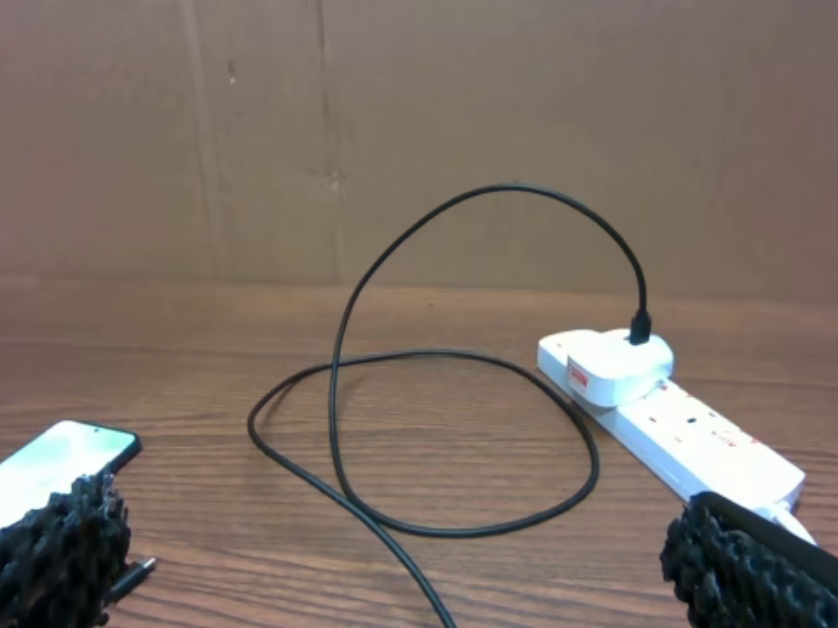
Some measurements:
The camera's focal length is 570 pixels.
tcp to the white elongated power strip at pixel (697, 450) along the approach axis, how far
Give it in cm.
Answer:
20.0
What's the remaining forward stroke to the phone at pixel (75, 450) in cm?
Answer:
23.6
How far to the side of the end effector does the white elongated power strip at pixel (697, 450) lie in cm? Count right as positive.
Answer:
16.9
Which way must you shift to be aligned with the phone at pixel (75, 450): left or right?
Answer:
left
